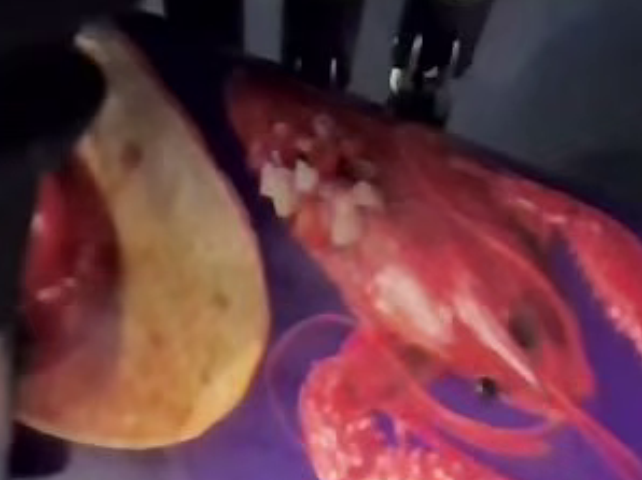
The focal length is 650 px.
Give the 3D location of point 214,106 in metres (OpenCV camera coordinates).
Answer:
(-0.014, -0.018, 0.087)

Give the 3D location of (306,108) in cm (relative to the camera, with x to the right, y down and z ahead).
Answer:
(-0.2, -1.9, 9.2)

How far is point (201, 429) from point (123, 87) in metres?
0.05

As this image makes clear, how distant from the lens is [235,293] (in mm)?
84

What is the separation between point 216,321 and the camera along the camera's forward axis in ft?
0.28

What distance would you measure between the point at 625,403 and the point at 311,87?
63 millimetres

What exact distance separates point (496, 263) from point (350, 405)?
1.11 inches

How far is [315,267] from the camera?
87mm

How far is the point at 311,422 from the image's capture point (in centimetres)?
8.9

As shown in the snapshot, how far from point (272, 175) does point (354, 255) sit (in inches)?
0.60

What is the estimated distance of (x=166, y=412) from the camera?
8.4cm

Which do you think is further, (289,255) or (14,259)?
(289,255)

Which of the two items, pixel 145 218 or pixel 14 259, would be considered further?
pixel 145 218

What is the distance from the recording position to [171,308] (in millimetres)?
82

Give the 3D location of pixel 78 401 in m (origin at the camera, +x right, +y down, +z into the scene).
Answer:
(-0.031, 0.021, 0.081)

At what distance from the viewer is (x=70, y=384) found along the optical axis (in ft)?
0.26

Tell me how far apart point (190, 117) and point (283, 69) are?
19mm

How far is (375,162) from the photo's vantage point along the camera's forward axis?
3.64 inches

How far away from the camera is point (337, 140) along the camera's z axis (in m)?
0.09

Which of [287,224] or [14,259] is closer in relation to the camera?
[14,259]

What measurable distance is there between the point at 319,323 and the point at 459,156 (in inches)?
1.31
